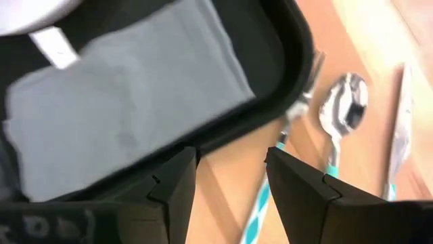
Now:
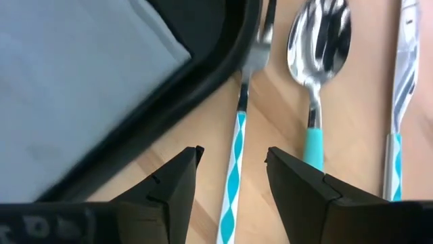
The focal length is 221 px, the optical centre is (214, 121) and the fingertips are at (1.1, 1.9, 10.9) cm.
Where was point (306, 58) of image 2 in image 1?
[334, 115]
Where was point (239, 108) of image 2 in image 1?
[280, 141]
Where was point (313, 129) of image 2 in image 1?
[330, 165]
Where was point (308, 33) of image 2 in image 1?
[338, 99]
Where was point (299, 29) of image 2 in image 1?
[331, 94]
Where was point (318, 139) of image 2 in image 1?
[335, 174]
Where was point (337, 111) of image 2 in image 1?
[350, 158]
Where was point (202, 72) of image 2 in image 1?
[262, 109]
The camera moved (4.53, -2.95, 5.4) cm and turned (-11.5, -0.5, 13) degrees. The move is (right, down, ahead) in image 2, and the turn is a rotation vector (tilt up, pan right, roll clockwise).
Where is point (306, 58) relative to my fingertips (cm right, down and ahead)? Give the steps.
Same point in image 1: (334, 115)
Lens distortion: small
With the camera's turn undone = (334, 115) rotated by (11.5, 0.5, -13) degrees = (331, 41)
Disparity in x = 331 - 306 = 25 px
Pixels from centre = 331 - 214 = 117 px
Depth = (focal length × move right - pixels from centre × move ahead) / disparity = (221 × 4.53 - 117 × 5.4) / 25 = (1001.13 - 631.8) / 25 = 369.33 / 25 = 14.8 cm
Right of the camera = (x - centre x) × depth / focal length = (306 - 214) × 14.8 / 221 = 6.2 cm
Down from the camera = (y - centre y) × depth / focal length = (58 - 121) × 14.8 / 221 = -4.2 cm
Offset = (right, down, depth) - fingertips = (6.2, -4.2, 14.8) - (1.1, 1.9, 10.9) = (5.1, -6.1, 3.9) cm
Between the fingers? no
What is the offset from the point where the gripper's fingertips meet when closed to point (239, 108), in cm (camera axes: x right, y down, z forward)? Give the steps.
Same point in image 1: (280, 141)
Lens distortion: small
With the camera's turn undone = (280, 141) rotated by (11.5, 0.5, -13) degrees = (280, 81)
Disparity in x = 280 - 239 = 41 px
Pixels from centre = 280 - 214 = 66 px
Depth = (focal length × move right - pixels from centre × move ahead) / disparity = (221 × 4.53 - 66 × 5.4) / 41 = (1001.13 - 356.4) / 41 = 644.73 / 41 = 15.7 cm
Right of the camera = (x - centre x) × depth / focal length = (239 - 214) × 15.7 / 221 = 1.8 cm
Down from the camera = (y - centre y) × depth / focal length = (108 - 121) × 15.7 / 221 = -0.9 cm
Offset = (right, down, depth) - fingertips = (1.8, -0.9, 15.7) - (1.1, 1.9, 10.9) = (0.7, -2.8, 4.8) cm
Between the fingers? no
